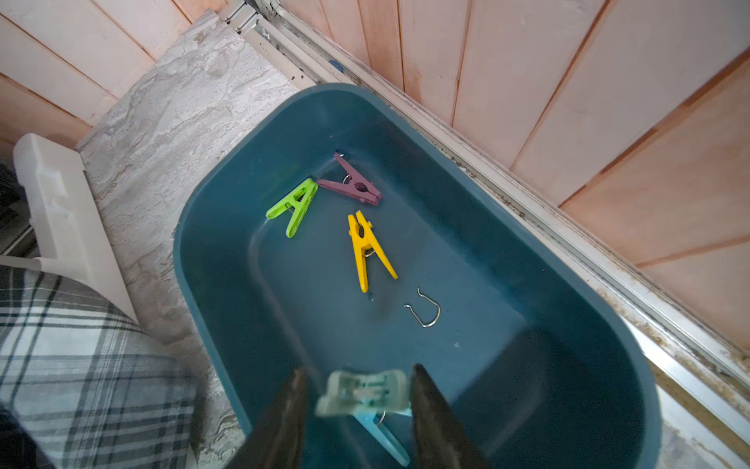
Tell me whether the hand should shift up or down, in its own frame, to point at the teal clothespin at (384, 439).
Down.
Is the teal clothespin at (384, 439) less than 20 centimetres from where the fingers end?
Yep.
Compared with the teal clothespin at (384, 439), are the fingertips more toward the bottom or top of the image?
Top.
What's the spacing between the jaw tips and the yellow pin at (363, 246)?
0.110 metres.
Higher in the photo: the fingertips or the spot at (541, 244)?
The spot at (541, 244).
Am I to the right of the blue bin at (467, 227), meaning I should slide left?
Nope.
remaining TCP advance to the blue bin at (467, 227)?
0.085 metres.
